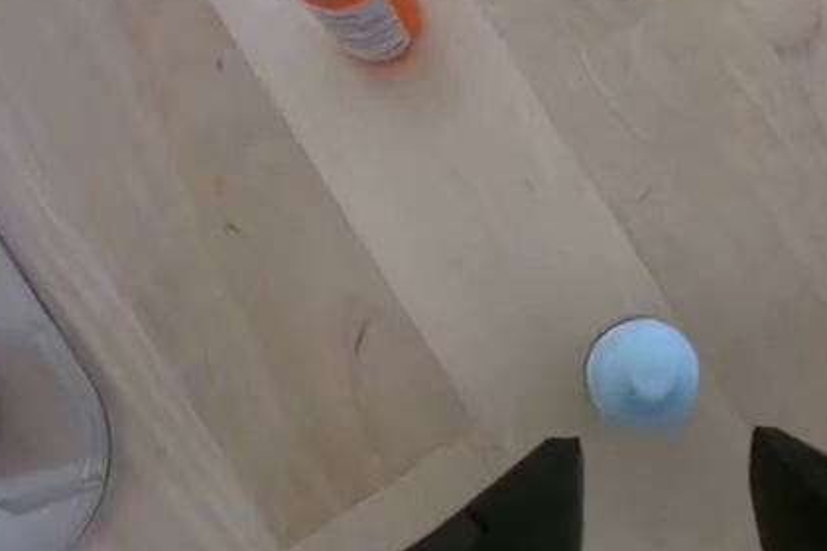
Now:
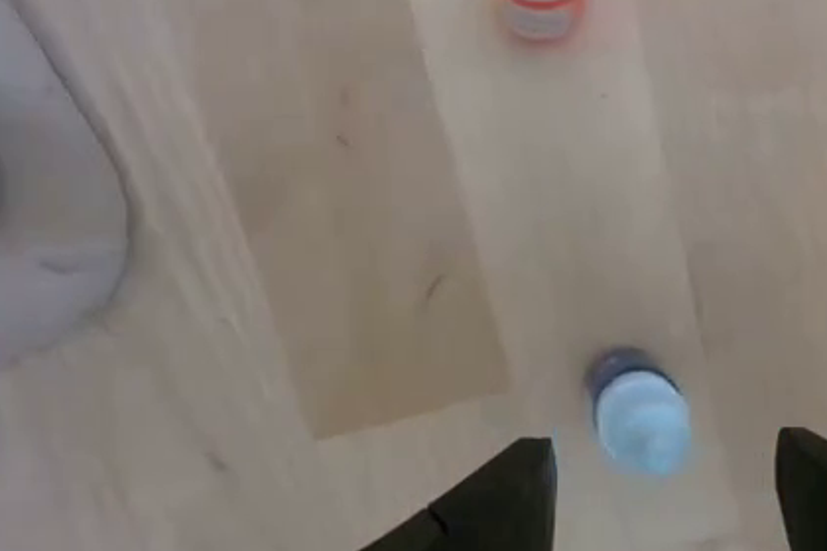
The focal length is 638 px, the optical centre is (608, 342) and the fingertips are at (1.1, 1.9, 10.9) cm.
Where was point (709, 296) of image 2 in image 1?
[660, 255]
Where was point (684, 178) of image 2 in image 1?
[584, 139]
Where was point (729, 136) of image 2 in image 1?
[614, 79]
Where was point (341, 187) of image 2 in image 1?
[242, 274]
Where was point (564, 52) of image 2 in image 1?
[418, 60]
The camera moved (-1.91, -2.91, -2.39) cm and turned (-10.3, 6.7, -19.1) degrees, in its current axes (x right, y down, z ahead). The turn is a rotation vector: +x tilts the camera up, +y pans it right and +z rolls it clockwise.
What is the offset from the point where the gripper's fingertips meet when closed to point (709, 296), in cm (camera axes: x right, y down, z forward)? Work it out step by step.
Match in image 1: (660, 255)
Lens distortion: small
Without the rotation = (660, 255) rotated by (10.3, -6.7, 19.1) degrees = (633, 147)
Shift in y = 147 - 296 = -149 px
Pixels from centre = 147 - 342 = -195 px
Depth = (focal length * move down - pixels from centre * move ahead) / shift = (638 * (-2.91) - (-195) * (-2.39)) / (-149) = (-1856.58 - 466.05) / (-149) = -2322.63 / (-149) = 15.6 cm
Right of the camera = (x - centre x) * depth / focal length = (709 - 608) * 15.6 / 638 = 2.5 cm
Down from the camera = (y - centre y) * depth / focal length = (296 - 342) * 15.6 / 638 = -1.1 cm
Offset = (right, down, depth) - fingertips = (2.5, -1.1, 15.6) - (1.1, 1.9, 10.9) = (1.4, -3.0, 4.7) cm
Between the fingers? no
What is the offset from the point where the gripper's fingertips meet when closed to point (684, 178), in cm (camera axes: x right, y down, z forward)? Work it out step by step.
Match in image 1: (584, 139)
Lens distortion: small
Without the rotation = (584, 139) rotated by (10.3, -6.7, 19.1) degrees = (599, -5)
Shift in y = -5 - 178 = -183 px
Pixels from centre = -5 - 342 = -347 px
Depth = (focal length * move down - pixels from centre * move ahead) / shift = (638 * (-2.91) - (-347) * (-2.39)) / (-183) = (-1856.58 - 829.33) / (-183) = -2685.91 / (-183) = 14.7 cm
Right of the camera = (x - centre x) * depth / focal length = (684 - 608) * 14.7 / 638 = 1.8 cm
Down from the camera = (y - centre y) * depth / focal length = (178 - 342) * 14.7 / 638 = -3.8 cm
Offset = (right, down, depth) - fingertips = (1.8, -3.8, 14.7) - (1.1, 1.9, 10.9) = (0.7, -5.7, 3.8) cm
Between the fingers? no
